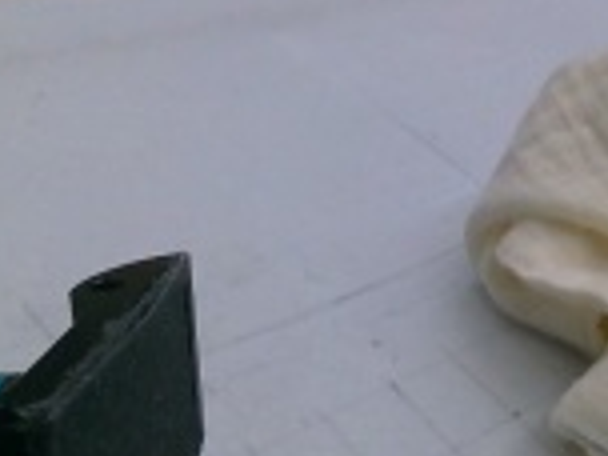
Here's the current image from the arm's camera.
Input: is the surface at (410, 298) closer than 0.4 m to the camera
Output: yes
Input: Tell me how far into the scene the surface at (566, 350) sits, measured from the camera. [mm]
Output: roughly 225 mm
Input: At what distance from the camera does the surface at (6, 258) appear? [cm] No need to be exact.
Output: roughly 24 cm
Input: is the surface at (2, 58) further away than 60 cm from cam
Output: no
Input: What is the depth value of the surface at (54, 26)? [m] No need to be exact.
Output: roughly 0.36 m
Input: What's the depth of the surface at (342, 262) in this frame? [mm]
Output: roughly 250 mm
